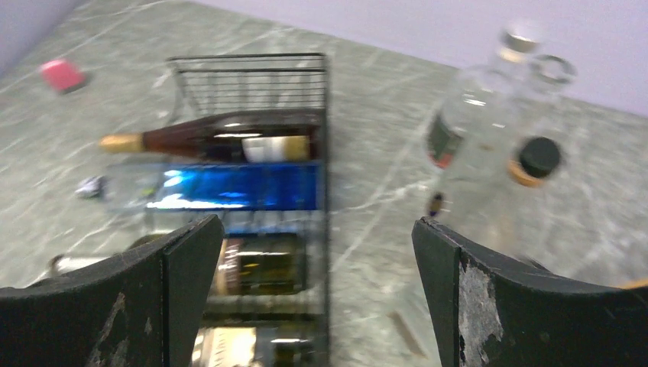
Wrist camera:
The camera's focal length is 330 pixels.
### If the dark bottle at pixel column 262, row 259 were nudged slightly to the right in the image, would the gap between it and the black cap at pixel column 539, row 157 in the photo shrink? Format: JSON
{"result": "yes"}

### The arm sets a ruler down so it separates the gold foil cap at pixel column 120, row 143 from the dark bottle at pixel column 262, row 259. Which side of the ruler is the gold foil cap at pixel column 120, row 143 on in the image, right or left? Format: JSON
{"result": "left"}

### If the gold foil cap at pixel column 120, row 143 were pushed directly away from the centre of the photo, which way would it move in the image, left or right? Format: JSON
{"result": "left"}

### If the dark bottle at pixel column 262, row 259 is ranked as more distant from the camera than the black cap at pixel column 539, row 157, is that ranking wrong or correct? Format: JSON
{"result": "correct"}

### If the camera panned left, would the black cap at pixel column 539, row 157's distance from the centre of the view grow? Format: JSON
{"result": "yes"}

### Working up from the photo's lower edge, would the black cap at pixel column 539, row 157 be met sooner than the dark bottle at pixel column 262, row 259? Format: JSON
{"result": "no"}

